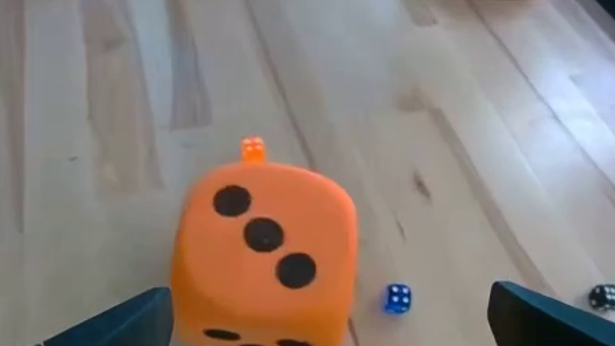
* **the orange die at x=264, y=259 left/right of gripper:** left
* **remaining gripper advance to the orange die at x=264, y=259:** 75 millimetres
